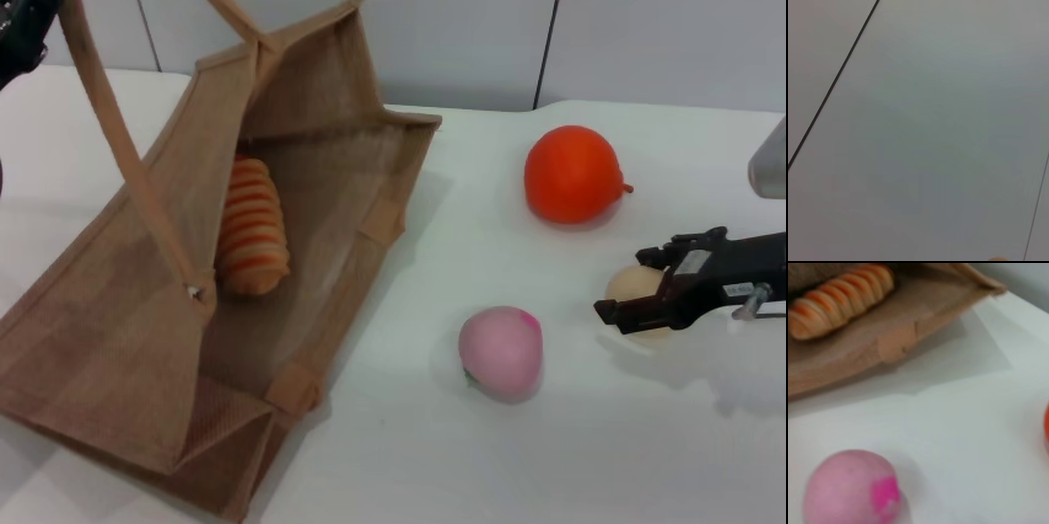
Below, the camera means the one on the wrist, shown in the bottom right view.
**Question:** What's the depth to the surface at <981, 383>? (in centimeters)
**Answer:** It's 30.3 centimeters away.

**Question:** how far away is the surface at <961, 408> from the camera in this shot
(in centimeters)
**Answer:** 28.5 centimeters from the camera.

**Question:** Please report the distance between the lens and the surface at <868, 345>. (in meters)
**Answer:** I'd estimate 0.301 meters.

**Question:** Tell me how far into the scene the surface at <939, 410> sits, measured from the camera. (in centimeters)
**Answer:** Depth: 28.5 centimeters.

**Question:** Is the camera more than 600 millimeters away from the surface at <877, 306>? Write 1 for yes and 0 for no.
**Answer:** 0

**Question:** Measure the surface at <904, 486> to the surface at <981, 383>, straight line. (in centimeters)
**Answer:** My estimate is 12.0 centimeters.

